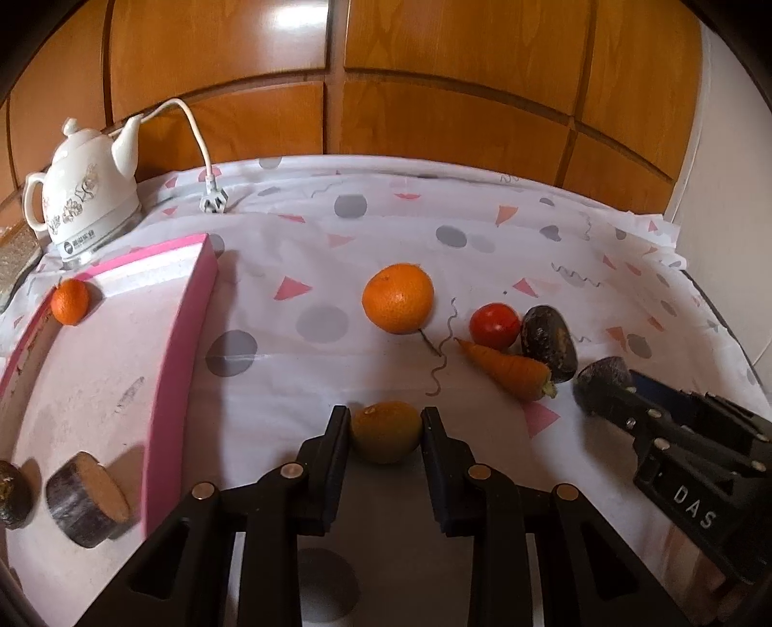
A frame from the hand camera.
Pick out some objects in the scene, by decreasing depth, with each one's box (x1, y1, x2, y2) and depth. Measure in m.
1. white power plug: [109, 98, 228, 214]; 0.259 m
2. red tomato: [469, 303, 521, 351]; 0.158 m
3. orange fruit: [362, 263, 434, 334]; 0.153 m
4. dark avocado: [521, 305, 578, 383]; 0.144 m
5. orange carrot: [455, 338, 557, 402]; 0.135 m
6. orange fruit: [351, 401, 422, 464]; 0.104 m

